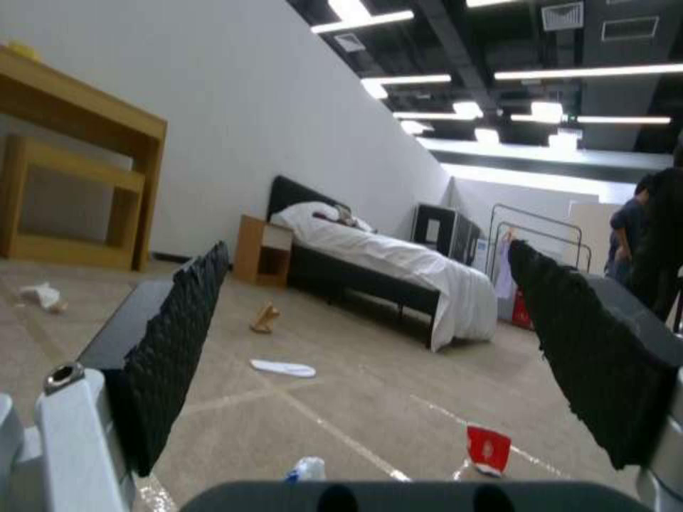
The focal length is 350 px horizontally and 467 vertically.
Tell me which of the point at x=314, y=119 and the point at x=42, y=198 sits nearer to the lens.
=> Of the point at x=314, y=119 and the point at x=42, y=198, the lower depth value goes to the point at x=42, y=198.
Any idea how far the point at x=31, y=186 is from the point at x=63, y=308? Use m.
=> The distance separating the point at x=31, y=186 and the point at x=63, y=308 is roughly 1.28 meters.
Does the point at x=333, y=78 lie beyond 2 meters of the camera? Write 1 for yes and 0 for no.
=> 1
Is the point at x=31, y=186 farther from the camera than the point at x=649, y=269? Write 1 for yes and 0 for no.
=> 0
